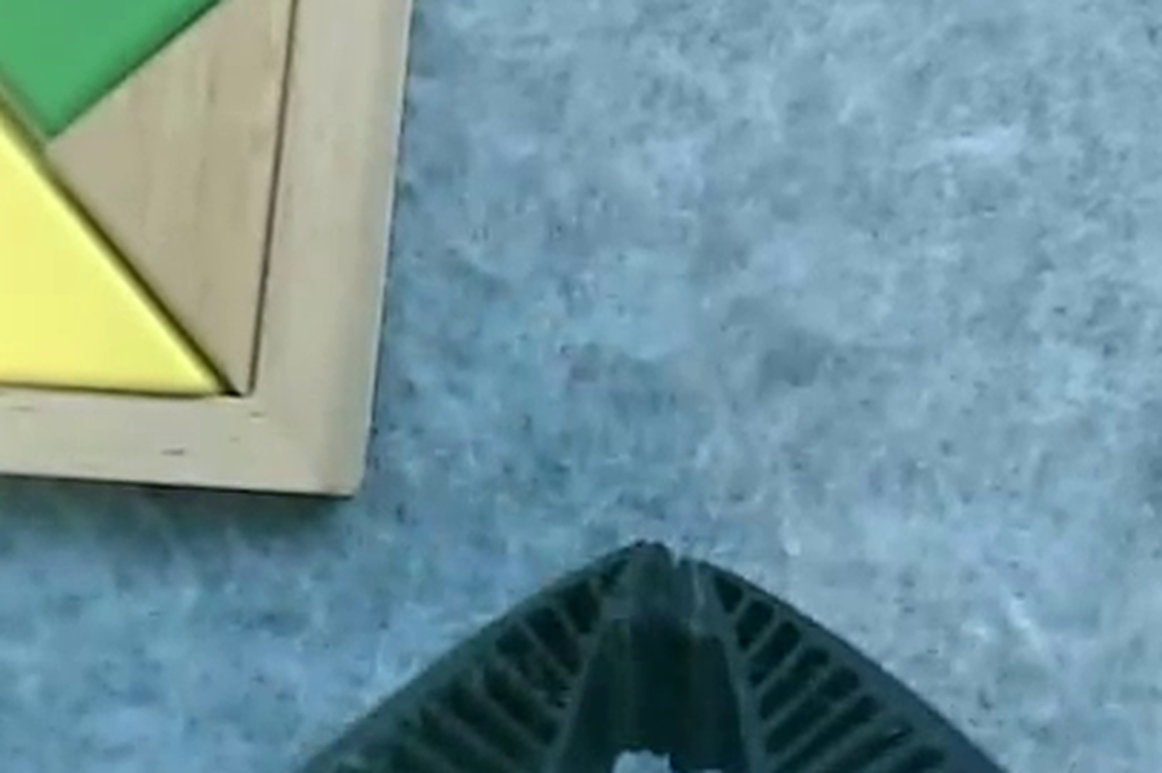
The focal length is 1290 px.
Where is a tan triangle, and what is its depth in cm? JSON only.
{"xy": [170, 161], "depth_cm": 13.5}
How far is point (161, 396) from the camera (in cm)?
13.3
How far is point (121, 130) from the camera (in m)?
0.136
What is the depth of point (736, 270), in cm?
14.0
